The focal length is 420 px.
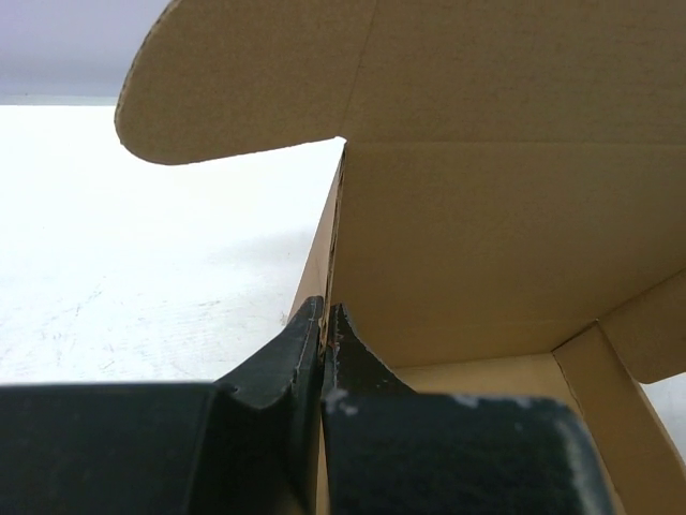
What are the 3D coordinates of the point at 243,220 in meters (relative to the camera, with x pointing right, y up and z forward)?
(-0.088, 0.038, 0.383)

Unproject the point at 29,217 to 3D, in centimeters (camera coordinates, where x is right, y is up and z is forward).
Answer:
(-25.4, 3.7, 34.0)

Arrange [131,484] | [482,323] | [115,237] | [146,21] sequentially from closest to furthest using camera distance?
[131,484]
[482,323]
[115,237]
[146,21]

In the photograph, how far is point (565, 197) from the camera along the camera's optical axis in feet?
0.557

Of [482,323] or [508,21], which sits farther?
[482,323]

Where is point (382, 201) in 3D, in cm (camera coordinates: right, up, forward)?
(1.5, 2.2, 15.2)

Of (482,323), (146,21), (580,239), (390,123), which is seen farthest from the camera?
(146,21)

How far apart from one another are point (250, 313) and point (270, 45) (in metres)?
0.269

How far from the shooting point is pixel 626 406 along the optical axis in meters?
0.306

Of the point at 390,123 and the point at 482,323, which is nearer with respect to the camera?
the point at 390,123

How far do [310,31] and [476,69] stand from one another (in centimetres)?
4.5

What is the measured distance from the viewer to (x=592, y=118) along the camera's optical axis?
0.130 meters

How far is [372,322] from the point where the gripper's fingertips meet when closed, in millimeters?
110

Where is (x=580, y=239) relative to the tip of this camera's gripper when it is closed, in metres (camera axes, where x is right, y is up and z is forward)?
(0.122, 0.028, 0.055)

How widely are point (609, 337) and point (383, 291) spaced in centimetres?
21.4

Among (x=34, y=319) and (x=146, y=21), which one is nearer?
(x=34, y=319)

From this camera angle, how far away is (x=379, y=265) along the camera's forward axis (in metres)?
0.194

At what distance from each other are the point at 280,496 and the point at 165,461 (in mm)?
43

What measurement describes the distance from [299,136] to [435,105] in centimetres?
3.8

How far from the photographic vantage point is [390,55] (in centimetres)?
9.9

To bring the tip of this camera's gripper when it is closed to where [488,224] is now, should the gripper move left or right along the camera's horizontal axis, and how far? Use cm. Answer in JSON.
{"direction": "right", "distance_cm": 6.7}

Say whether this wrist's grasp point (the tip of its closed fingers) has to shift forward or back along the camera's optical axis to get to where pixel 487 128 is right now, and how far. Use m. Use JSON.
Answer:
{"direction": "back", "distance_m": 0.023}

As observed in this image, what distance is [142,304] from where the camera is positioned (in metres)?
0.323

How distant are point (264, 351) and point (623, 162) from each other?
147 millimetres

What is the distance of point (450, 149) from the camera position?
13.3 centimetres

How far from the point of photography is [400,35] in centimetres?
9.5

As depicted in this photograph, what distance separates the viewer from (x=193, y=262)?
35.1cm
